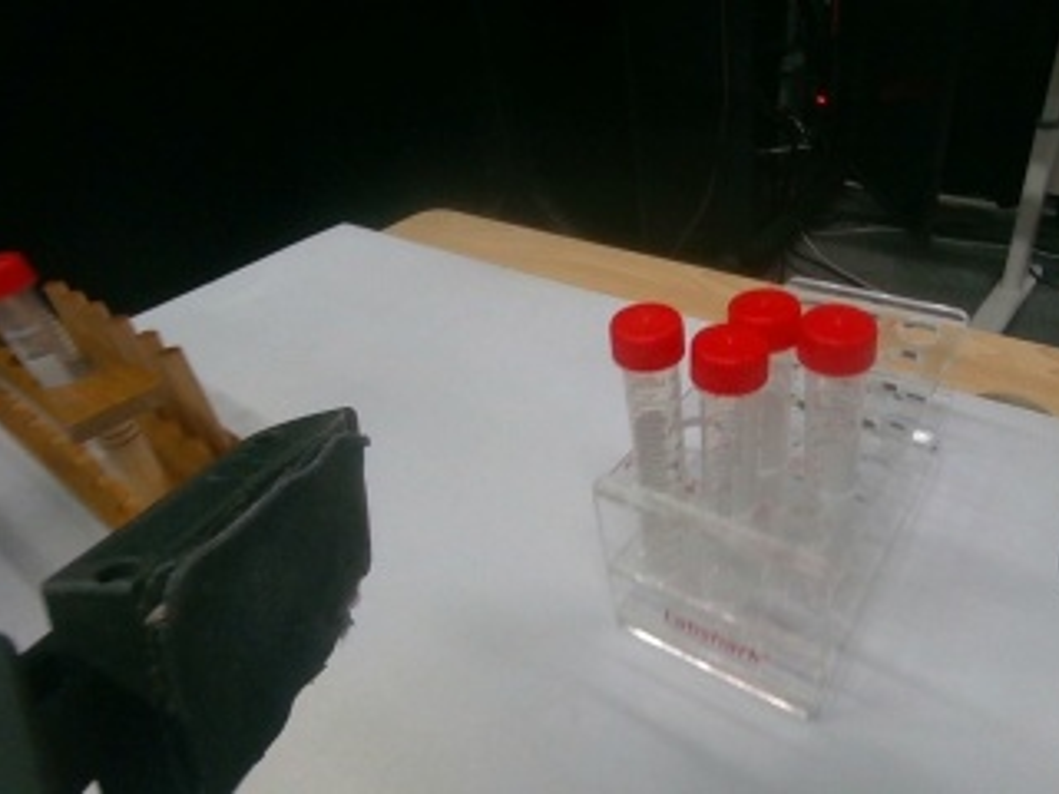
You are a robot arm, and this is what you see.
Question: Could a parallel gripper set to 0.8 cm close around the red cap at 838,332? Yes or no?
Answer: no

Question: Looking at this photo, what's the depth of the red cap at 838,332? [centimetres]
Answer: 18.9

